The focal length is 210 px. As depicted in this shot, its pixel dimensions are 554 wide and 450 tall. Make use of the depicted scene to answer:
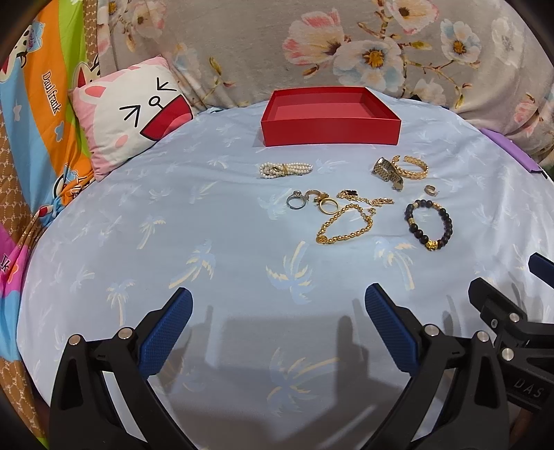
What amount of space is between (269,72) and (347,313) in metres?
0.656

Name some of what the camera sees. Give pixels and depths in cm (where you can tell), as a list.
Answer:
- gold chain bracelet [345, 227]
- gold cuff [410, 167]: 25.9 cm
- cat-face pillow [132, 111]: 41.1 cm
- pearl bracelet [286, 170]
- watch [387, 172]: 23.4 cm
- dark bead bracelet [428, 225]

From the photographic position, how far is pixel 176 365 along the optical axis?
0.112 meters

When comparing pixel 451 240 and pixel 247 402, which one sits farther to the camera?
pixel 451 240

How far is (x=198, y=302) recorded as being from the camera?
0.150 metres

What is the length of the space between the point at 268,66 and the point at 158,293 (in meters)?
0.639

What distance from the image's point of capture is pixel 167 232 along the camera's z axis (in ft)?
0.709

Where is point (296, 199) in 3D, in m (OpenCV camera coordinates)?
(0.021, -0.027, 0.229)

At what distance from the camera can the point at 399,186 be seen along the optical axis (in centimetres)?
22.0

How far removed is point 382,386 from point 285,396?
59 millimetres

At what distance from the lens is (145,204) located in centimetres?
26.7

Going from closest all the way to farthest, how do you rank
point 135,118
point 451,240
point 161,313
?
point 161,313
point 451,240
point 135,118

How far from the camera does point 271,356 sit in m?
0.116

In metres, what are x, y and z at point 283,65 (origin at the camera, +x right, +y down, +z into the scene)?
(0.017, -0.470, 0.502)

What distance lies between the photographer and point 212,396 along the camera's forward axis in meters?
0.096

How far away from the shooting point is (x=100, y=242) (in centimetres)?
21.9

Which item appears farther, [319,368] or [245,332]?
[245,332]

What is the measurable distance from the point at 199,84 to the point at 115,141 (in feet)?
1.109
